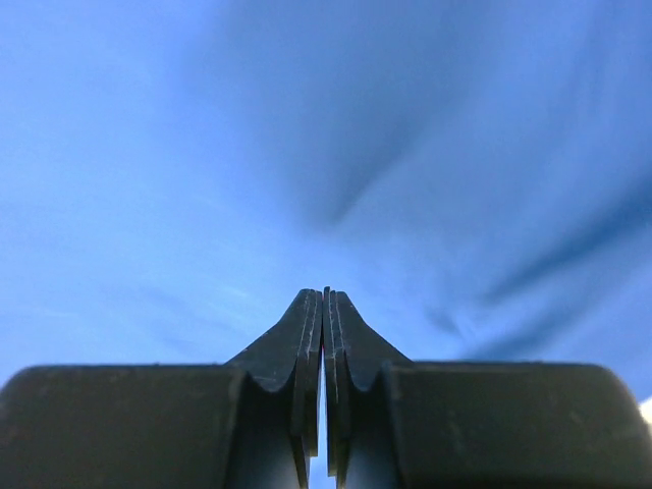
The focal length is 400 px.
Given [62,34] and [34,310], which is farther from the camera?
[34,310]

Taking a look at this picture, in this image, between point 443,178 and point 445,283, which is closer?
point 443,178

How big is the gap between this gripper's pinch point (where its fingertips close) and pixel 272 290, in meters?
0.04

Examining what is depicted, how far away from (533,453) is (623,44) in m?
0.17

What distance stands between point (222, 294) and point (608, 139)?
175 mm

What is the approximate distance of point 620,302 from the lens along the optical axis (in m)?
0.21

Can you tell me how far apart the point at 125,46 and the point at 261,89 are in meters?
0.04

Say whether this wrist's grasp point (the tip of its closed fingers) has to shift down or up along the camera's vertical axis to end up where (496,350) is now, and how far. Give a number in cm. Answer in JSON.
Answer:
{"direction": "down", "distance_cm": 4.1}

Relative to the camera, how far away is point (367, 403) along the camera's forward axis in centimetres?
4.2

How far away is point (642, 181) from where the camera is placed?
17.1 cm

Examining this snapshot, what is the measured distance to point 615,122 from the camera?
156mm

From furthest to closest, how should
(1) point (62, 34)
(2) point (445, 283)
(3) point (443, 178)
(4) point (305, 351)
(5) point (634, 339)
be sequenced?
(5) point (634, 339) → (2) point (445, 283) → (3) point (443, 178) → (1) point (62, 34) → (4) point (305, 351)

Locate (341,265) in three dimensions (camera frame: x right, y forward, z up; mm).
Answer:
(8, 180, -10)

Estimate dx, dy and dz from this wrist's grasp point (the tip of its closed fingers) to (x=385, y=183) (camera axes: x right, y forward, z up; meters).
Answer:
(0.028, 0.012, 0.043)

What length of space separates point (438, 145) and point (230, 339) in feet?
0.43

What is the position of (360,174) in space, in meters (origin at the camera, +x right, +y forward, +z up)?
(0.014, 0.159, 0.027)

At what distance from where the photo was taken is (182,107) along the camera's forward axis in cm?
13.9

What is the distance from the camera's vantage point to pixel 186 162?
5.89 inches

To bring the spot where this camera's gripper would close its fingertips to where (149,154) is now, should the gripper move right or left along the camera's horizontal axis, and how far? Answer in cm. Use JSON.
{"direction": "left", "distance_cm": 6.1}

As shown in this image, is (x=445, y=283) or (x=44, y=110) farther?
(x=445, y=283)

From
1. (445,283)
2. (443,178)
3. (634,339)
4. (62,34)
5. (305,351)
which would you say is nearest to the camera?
(305,351)

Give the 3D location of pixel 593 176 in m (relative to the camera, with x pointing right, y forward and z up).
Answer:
(0.114, 0.168, 0.028)

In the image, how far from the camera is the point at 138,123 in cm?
14.1

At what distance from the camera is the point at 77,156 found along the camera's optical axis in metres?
0.14

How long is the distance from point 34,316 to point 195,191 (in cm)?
10.0

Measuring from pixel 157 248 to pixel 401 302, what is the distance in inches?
4.50

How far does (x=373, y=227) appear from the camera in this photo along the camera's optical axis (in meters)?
0.17
